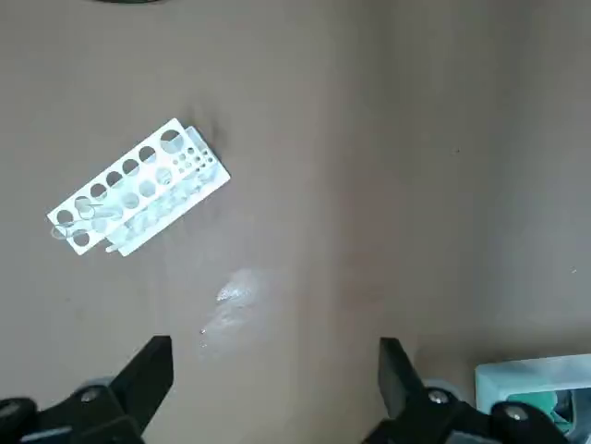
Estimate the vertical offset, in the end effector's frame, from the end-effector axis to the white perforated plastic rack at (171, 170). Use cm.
up 8.4

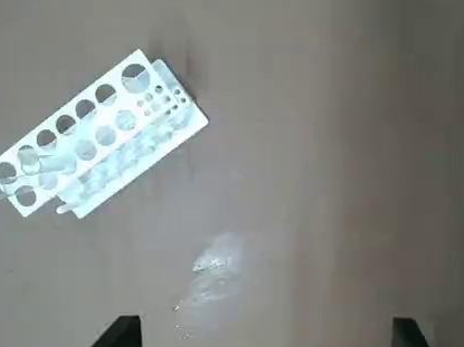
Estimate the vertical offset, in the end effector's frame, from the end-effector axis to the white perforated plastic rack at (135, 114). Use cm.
up 8.6

